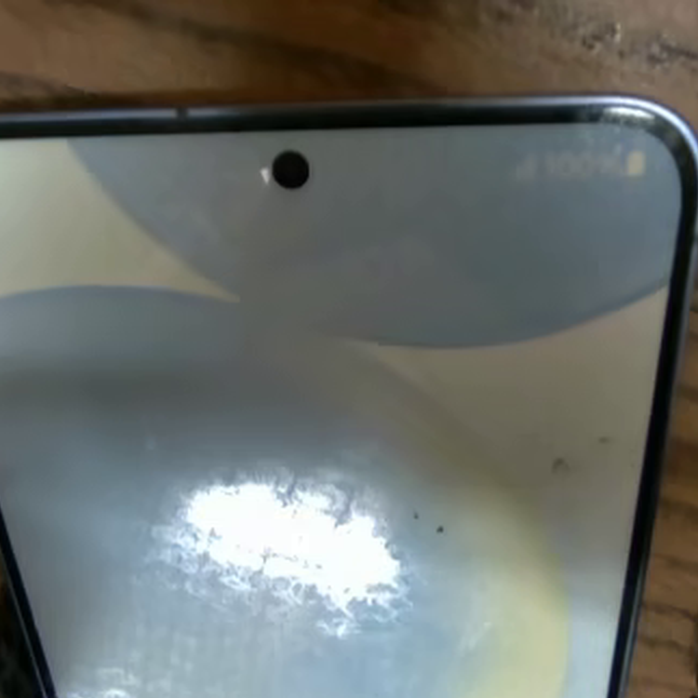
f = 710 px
the phone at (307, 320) L-R distance from jaws (centimetres; positive means right) = -0.6
